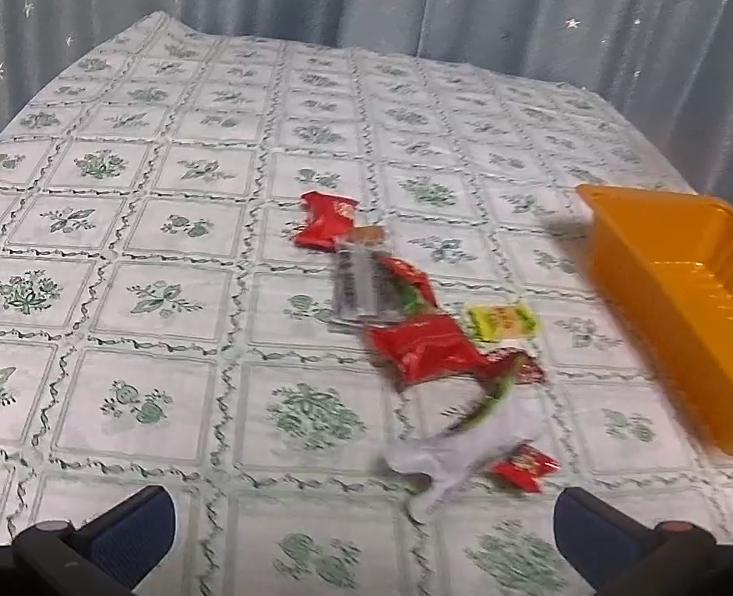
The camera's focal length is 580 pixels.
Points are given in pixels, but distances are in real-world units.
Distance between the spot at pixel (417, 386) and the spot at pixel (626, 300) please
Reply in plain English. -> Straight-line distance, the spot at pixel (417, 386) to the spot at pixel (626, 300): 20.6 centimeters.
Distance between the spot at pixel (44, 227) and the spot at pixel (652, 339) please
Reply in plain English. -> Straight-line distance, the spot at pixel (44, 227) to the spot at pixel (652, 339): 48.5 centimeters.
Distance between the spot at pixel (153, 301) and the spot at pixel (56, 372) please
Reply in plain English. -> Straight-line distance, the spot at pixel (153, 301) to the spot at pixel (56, 372): 8.3 centimeters.
